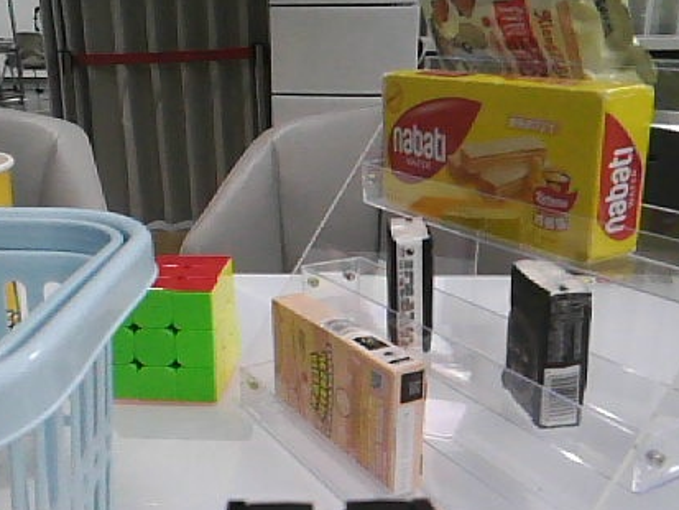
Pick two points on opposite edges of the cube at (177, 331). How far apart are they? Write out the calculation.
Real size: about 11.8 cm
Edge pixels: (177, 255), (177, 402)
Size in pixels = 402 - 255 = 147 px
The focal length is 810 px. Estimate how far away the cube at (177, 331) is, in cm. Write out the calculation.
Distance from the camera = focal length * real size / size in pixels = 810 * 11.8 / 147 = 65.0 cm
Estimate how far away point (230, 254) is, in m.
1.03
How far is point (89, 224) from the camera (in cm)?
37.7
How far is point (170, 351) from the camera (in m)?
0.60
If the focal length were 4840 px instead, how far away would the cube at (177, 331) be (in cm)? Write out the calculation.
Distance from the camera = focal length * real size / size in pixels = 4840 * 11.8 / 147 = 388.5 cm
